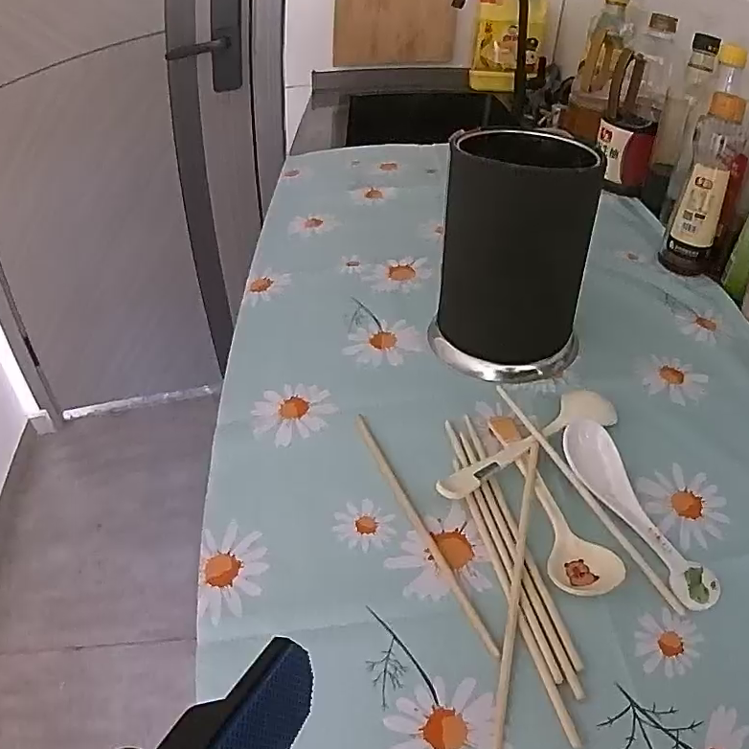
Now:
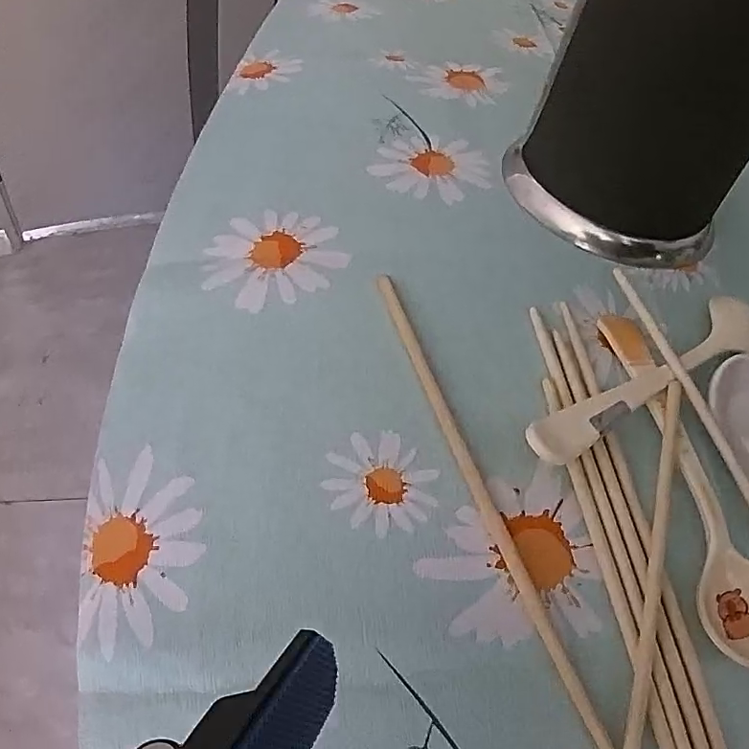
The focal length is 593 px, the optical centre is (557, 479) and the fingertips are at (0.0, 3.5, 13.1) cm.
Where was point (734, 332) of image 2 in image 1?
[578, 410]
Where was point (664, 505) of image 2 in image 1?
[525, 515]
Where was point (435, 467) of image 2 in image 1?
[392, 513]
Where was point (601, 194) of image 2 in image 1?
[484, 343]
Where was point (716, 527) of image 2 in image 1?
[560, 524]
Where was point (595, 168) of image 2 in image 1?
[475, 328]
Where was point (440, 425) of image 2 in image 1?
[394, 491]
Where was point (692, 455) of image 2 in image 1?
[543, 486]
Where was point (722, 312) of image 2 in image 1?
[571, 400]
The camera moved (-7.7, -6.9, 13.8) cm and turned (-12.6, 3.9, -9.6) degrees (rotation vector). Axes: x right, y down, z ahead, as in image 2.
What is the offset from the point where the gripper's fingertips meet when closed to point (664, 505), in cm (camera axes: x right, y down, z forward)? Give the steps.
In image 1: (525, 515)
Lens distortion: small
Corrected for the turn = (525, 515) rotated by (12.6, -3.9, 9.6) degrees = (489, 375)
Disparity in x = 489 - 664 = -175 px
Pixels from centre = 489 - 557 = -68 px
Depth = (focal length * move right - pixels from centre * move ahead) / disparity = (593 * (-7.7) - (-68) * 13.8) / (-175) = (-4566.1 - (-938.4)) / (-175) = -3627.7 / (-175) = 20.7 cm
Right of the camera = (x - centre x) * depth / focal length = (664 - 557) * 20.7 / 593 = 3.7 cm
Down from the camera = (y - centre y) * depth / focal length = (505 - 479) * 20.7 / 593 = 0.9 cm
From the fingertips = (right, down, depth) - fingertips = (3.7, 0.9, 20.7) - (0.0, 3.5, 13.1) = (3.7, -2.6, 7.6) cm
Between the fingers? no
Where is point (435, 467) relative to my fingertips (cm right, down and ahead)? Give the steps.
In image 1: (392, 513)
Lens distortion: small
Corrected for the turn = (392, 513) rotated by (12.6, -3.9, 9.6) degrees = (352, 349)
Disparity in y = 349 - 467 = -118 px
Pixels from centre = 349 - 479 = -130 px
Depth = (focal length * move down - pixels from centre * move ahead) / disparity = (593 * (-6.9) - (-130) * 13.8) / (-118) = (-4091.7 - (-1794)) / (-118) = -2297.7 / (-118) = 19.5 cm
Right of the camera = (x - centre x) * depth / focal length = (435 - 557) * 19.5 / 593 = -4.0 cm
Down from the camera = (y - centre y) * depth / focal length = (467 - 479) * 19.5 / 593 = -0.4 cm
From the fingertips = (right, down, depth) - fingertips = (-4.0, -0.4, 19.5) - (0.0, 3.5, 13.1) = (-4.0, -3.9, 6.4) cm
Between the fingers? no
